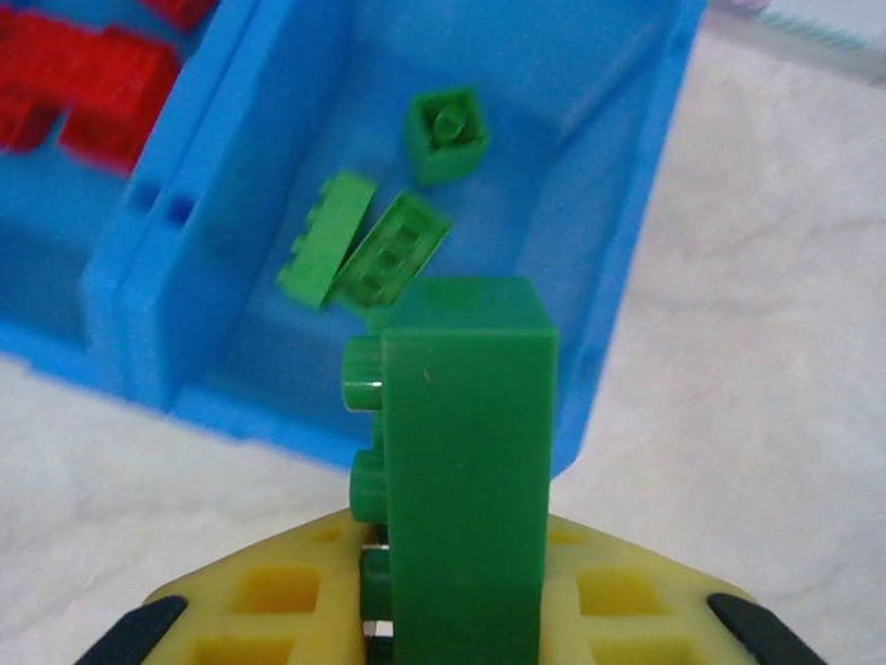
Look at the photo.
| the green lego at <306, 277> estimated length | 6.6 cm |
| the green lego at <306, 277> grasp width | 1.9 cm |
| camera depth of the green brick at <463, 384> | 6.0 cm |
